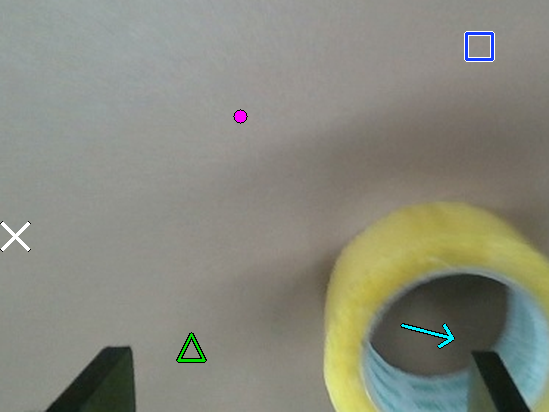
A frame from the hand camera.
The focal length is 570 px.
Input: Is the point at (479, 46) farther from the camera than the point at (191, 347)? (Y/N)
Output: N
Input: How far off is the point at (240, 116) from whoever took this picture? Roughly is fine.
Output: 268 mm
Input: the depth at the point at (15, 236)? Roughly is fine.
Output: 296 mm
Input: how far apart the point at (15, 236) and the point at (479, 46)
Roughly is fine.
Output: 240 mm
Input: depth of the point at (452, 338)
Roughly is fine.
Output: 279 mm
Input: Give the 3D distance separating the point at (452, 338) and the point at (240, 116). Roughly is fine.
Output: 150 mm
